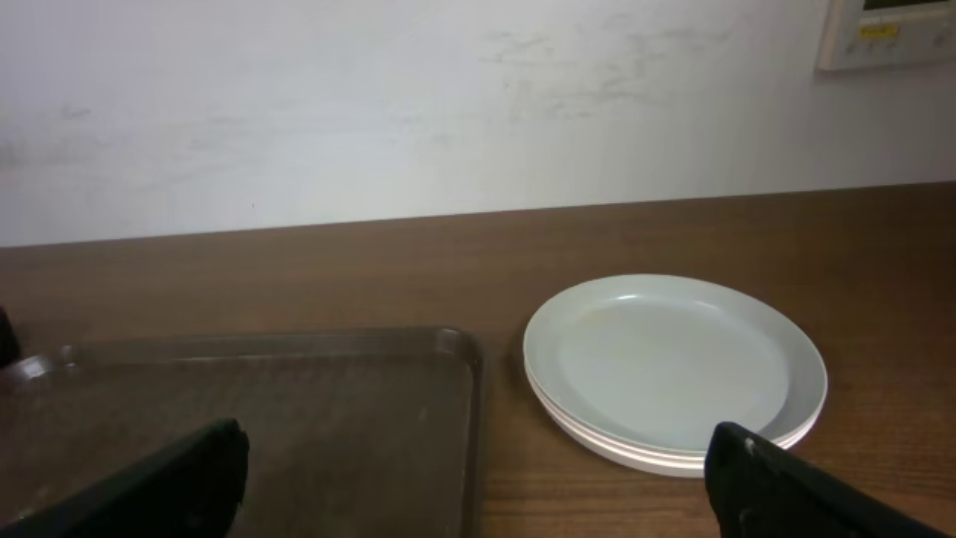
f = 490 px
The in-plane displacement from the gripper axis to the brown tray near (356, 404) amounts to 0.09 m to the left and 0.16 m down.
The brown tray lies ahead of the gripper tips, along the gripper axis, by 0.20 m.
